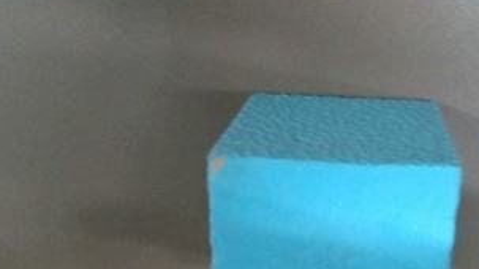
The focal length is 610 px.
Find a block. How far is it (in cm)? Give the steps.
Pixel: (334, 190)
Edge pixels: (210, 232), (452, 248)
Apparent size = √((452 - 210)² + (248 - 232)²) = 243 px
True size ≈ 5.6 cm
Distance from the camera = focal length × true size / apparent size = 610 × 5.6 / 243 = 14.1 cm
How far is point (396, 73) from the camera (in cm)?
18.8
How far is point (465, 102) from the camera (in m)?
0.189
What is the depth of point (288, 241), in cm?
14.2
